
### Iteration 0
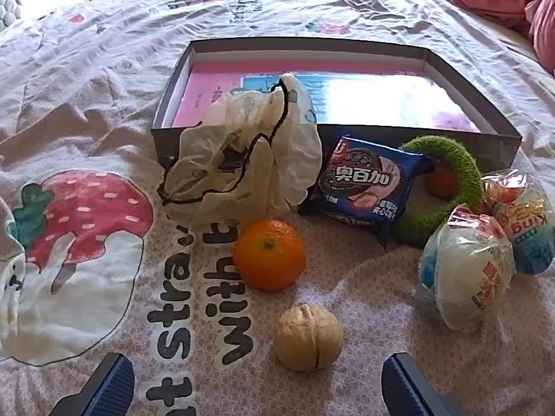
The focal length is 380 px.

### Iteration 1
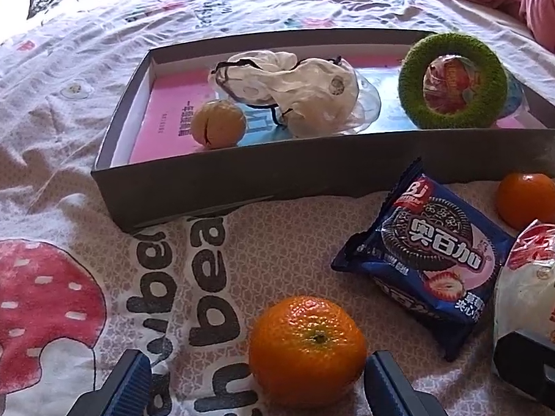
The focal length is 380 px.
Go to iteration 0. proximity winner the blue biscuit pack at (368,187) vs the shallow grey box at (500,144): The blue biscuit pack.
